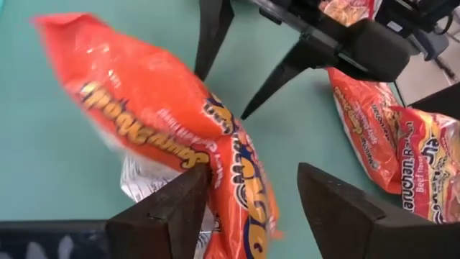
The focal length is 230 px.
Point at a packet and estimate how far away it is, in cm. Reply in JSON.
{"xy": [159, 108], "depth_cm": 10.1}
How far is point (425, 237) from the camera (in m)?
0.04
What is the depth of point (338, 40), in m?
0.16
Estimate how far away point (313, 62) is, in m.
0.15
